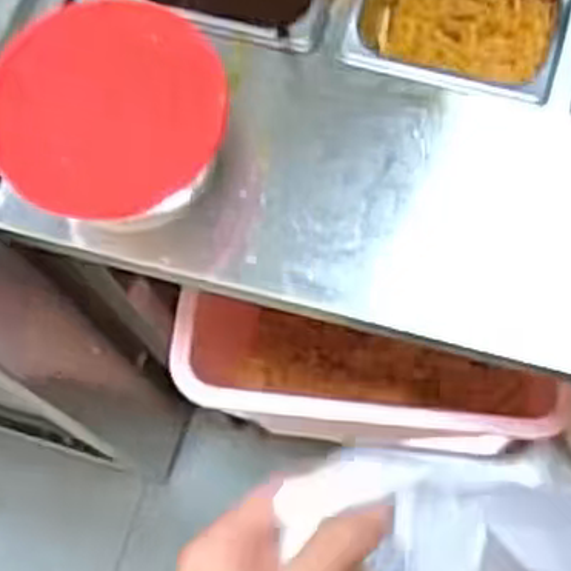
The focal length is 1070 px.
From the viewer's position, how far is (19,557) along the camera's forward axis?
1501mm

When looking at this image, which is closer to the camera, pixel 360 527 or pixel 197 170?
pixel 360 527

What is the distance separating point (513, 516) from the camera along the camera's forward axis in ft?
1.648

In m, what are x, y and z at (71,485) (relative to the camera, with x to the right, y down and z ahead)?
(-0.293, 0.278, 1.506)

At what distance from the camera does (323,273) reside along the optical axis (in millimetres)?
804

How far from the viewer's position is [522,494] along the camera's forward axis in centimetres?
50.2

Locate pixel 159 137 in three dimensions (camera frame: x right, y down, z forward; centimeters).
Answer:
(-8.8, -10.4, 78.7)

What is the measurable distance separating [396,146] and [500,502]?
0.388 metres

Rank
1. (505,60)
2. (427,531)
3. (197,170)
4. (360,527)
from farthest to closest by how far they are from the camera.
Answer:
(505,60) → (197,170) → (427,531) → (360,527)

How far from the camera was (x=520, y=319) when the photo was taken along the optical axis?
31.62 inches

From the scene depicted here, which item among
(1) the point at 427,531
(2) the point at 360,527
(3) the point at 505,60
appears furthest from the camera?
(3) the point at 505,60

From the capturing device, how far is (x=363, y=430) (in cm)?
131.0

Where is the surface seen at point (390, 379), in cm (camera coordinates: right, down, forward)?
(12.7, 11.4, 128.1)

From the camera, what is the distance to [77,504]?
4.946 feet

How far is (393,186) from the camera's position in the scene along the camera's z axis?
31.97 inches

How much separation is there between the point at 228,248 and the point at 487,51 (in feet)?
0.969

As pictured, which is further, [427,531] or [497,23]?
[497,23]

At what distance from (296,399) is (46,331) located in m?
0.297

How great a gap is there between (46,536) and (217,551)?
114.6 cm

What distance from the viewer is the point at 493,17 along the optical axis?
0.920 m

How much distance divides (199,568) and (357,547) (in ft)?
0.209

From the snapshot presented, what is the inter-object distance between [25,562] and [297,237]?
88.4 cm
